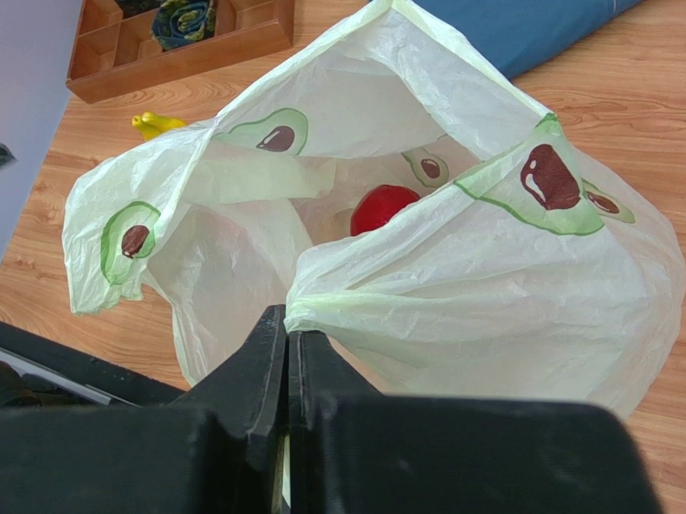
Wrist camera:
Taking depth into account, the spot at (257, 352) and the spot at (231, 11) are 26.8 inches apart.
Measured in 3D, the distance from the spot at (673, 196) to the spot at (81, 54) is 30.5 inches.
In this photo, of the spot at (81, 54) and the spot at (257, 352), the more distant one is the spot at (81, 54).
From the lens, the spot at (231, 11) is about 26.4 inches away.
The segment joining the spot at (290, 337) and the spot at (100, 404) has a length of 21.6 inches.
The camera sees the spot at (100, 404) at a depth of 22.3 inches.
